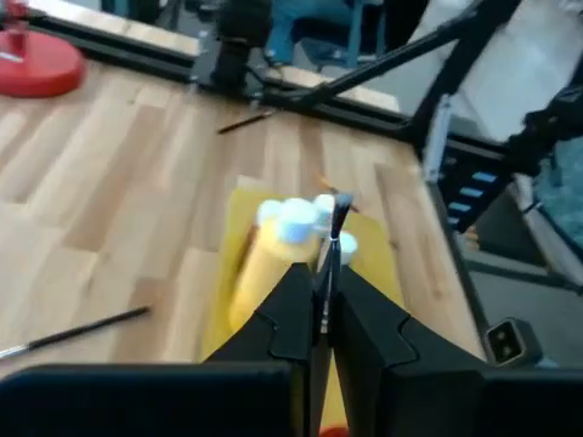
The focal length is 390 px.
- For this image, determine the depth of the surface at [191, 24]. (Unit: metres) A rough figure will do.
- Around 2.6 m.
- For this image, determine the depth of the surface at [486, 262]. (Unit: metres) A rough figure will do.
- Around 1.9 m.
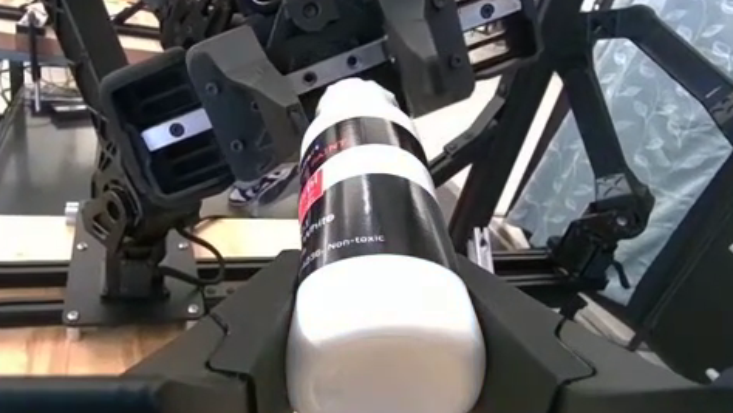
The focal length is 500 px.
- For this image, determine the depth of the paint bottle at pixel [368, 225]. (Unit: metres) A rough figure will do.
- Around 0.1 m.
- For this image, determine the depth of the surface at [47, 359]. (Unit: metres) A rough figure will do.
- Around 0.4 m.
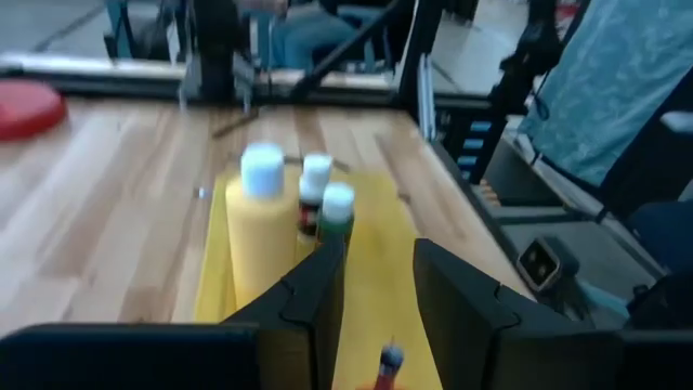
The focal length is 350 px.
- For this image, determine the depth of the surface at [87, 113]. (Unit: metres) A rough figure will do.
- Around 0.5 m.
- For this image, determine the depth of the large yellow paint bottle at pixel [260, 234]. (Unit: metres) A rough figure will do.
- Around 0.2 m.
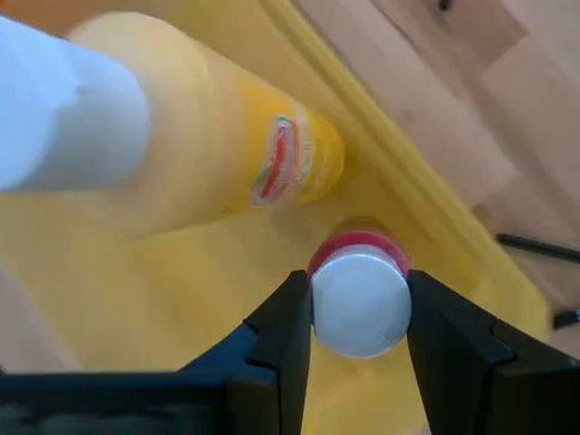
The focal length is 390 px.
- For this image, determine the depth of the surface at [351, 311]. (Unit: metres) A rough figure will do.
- Around 0.1 m.
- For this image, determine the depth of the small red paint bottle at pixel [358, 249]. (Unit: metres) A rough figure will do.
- Around 0.1 m.
